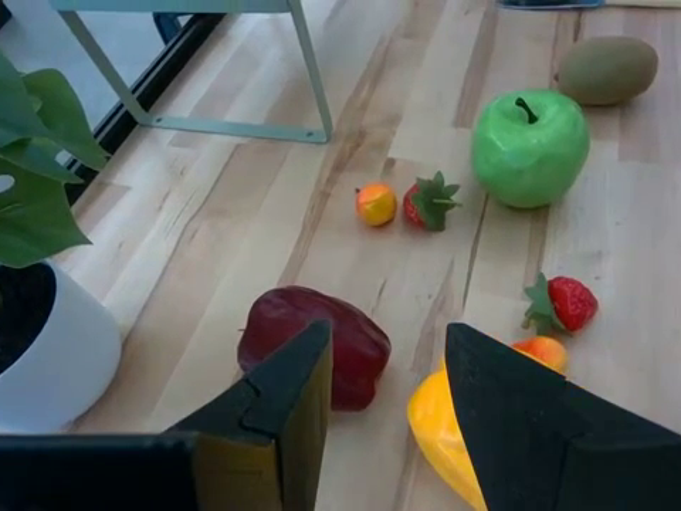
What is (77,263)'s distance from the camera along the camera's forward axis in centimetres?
38.1

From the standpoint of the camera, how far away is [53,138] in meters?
0.209

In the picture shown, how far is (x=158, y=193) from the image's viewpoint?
41.3cm

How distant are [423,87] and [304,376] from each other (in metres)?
0.403

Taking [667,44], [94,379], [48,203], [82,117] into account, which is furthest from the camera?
[667,44]

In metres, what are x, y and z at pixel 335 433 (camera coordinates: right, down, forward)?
(-0.003, 0.103, 0.266)

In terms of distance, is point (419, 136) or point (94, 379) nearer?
point (94, 379)

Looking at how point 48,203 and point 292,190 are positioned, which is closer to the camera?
point 48,203

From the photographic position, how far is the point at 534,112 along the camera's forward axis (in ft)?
0.970

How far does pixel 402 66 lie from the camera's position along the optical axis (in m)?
0.452

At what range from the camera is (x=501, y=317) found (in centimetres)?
28.7

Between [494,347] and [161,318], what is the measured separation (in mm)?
295

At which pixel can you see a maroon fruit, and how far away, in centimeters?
[355, 348], 24.3 centimeters

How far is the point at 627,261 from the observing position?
292mm

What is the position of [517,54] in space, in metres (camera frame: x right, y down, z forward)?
(0.167, -0.190, 0.431)

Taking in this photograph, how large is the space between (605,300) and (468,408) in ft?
0.773

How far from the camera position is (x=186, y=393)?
297 millimetres

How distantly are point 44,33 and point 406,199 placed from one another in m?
3.050
